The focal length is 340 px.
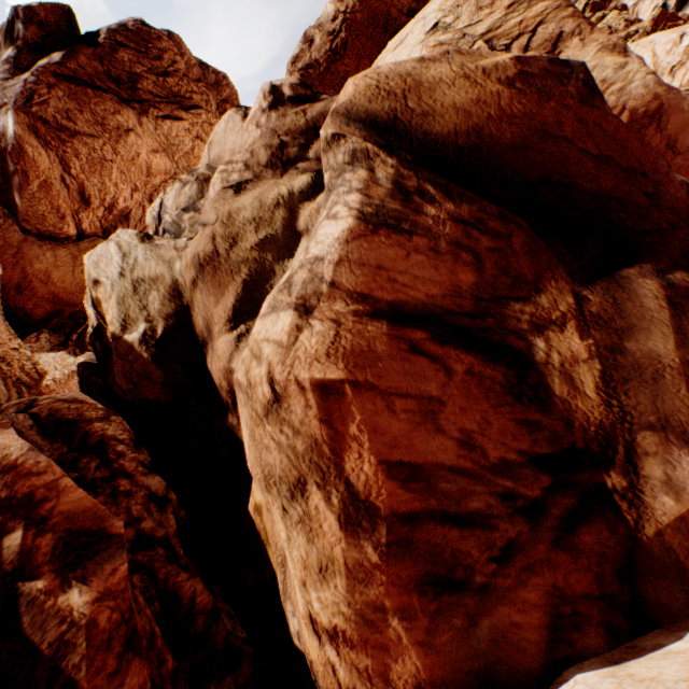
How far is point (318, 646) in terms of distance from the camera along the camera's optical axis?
359 centimetres

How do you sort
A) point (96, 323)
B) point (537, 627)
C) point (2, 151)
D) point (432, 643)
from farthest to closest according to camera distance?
point (2, 151) > point (96, 323) > point (537, 627) > point (432, 643)

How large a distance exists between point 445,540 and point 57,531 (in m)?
4.16

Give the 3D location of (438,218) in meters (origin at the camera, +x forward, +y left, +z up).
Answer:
(5.13, -1.40, 1.88)

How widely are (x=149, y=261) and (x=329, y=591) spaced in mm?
7529

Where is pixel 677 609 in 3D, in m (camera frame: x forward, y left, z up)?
(3.87, -3.74, -2.98)

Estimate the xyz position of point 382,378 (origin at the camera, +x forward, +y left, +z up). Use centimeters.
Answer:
(355, -39, -35)

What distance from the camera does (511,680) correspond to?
349cm

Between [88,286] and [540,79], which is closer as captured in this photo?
[540,79]

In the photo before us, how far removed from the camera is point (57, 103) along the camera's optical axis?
20.4 meters

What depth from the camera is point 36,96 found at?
19.9 meters

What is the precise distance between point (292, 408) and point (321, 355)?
1.98ft

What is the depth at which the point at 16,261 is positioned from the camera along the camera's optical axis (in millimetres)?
19891

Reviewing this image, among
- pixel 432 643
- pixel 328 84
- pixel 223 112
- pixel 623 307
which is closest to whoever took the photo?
pixel 432 643

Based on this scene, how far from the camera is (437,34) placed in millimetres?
29938

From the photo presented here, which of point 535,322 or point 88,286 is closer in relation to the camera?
point 535,322

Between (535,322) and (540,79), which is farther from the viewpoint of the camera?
(540,79)

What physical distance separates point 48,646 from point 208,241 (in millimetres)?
5838

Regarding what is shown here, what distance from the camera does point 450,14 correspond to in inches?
1177

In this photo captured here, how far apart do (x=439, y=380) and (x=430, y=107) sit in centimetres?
428

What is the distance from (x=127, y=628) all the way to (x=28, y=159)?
84.1ft

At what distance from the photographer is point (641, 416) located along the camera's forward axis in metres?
4.26

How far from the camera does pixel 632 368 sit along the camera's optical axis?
14.8 feet
